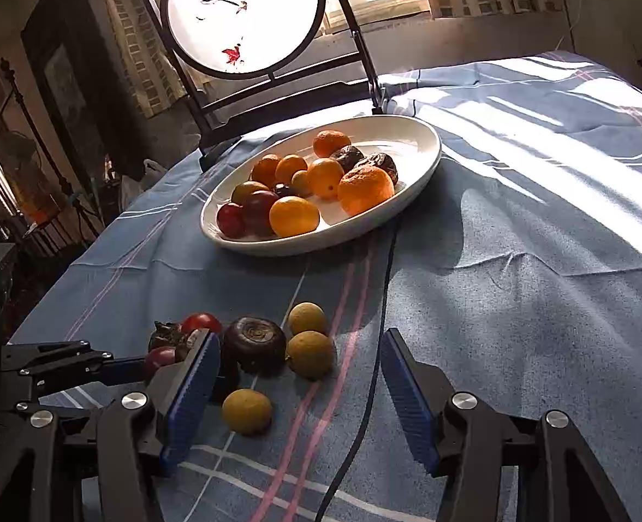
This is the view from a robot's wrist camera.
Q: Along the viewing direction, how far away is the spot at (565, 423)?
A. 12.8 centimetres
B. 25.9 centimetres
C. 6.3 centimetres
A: C
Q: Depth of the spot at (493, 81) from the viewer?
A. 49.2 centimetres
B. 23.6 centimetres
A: A
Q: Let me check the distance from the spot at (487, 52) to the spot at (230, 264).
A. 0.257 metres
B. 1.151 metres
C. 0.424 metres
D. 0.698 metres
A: B
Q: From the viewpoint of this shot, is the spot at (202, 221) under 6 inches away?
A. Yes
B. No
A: B
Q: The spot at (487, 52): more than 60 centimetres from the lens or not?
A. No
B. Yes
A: B
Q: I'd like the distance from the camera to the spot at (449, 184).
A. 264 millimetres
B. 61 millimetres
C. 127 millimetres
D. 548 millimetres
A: A
